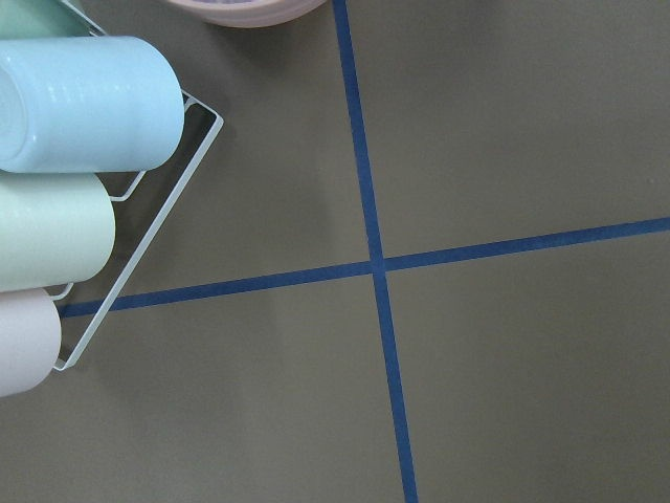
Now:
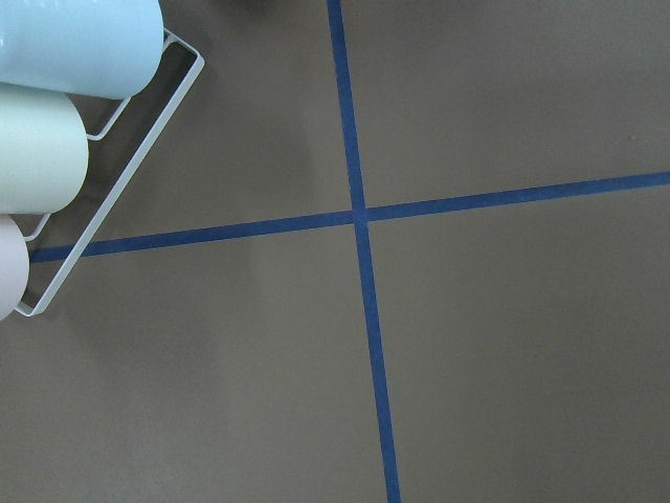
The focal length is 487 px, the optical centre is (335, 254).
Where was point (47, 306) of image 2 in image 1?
[78, 359]
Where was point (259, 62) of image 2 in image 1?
[275, 119]
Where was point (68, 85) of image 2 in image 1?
[96, 167]
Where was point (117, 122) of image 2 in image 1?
[141, 182]
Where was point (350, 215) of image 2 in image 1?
[368, 265]
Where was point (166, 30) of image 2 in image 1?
[186, 94]
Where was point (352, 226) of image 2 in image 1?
[370, 276]
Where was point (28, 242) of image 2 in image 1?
[59, 300]
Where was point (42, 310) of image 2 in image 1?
[73, 363]
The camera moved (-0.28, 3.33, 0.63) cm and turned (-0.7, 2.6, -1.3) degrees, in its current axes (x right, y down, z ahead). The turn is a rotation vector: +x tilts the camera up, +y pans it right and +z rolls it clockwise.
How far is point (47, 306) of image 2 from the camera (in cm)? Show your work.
In image 1: (78, 359)
Lens distortion: small
Without the rotation = (78, 359) rotated by (0.7, -2.6, 1.3) degrees = (47, 349)
Parallax in y = 349 - 306 = 43 px
Pixels from centre = 349 - 254 = 95 px
Depth = (focal length * move down - pixels from centre * move ahead) / parallax = (487 * 3.33 - 95 * 0.63) / 43 = (1621.71 - 59.85) / 43 = 1561.86 / 43 = 36.3 cm
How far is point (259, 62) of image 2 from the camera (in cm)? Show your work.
In image 1: (275, 119)
Lens distortion: small
Without the rotation = (275, 119) rotated by (0.7, -2.6, 1.3) degrees = (255, 110)
Parallax in y = 110 - 62 = 48 px
Pixels from centre = 110 - 254 = -144 px
Depth = (focal length * move down - pixels from centre * move ahead) / parallax = (487 * 3.33 - (-144) * 0.63) / 48 = (1621.71 - (-90.72)) / 48 = 1712.43 / 48 = 35.7 cm
